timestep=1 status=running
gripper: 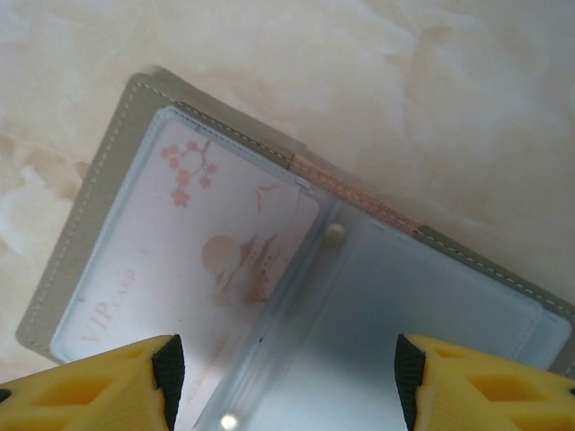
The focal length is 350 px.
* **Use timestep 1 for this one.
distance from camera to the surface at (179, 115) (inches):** 4.6
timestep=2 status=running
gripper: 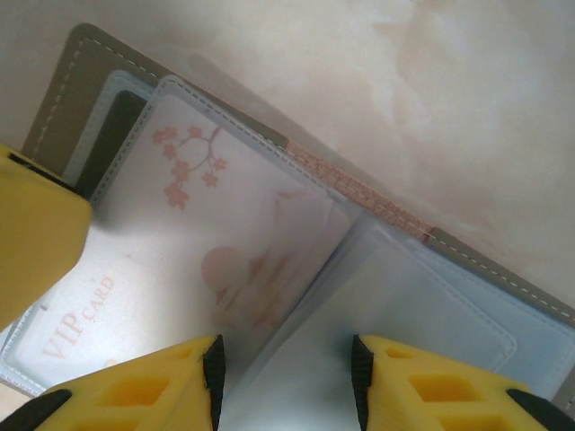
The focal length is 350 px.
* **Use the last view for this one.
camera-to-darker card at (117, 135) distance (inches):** 3.8
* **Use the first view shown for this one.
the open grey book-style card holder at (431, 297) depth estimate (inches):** 3.9
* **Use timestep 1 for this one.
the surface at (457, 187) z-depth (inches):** 4.1
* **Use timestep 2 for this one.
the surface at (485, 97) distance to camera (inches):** 3.4
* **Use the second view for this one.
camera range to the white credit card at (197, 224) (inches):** 3.8
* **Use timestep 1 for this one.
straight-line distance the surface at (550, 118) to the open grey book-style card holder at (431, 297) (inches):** 2.4
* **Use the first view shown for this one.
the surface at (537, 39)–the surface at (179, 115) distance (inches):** 4.3
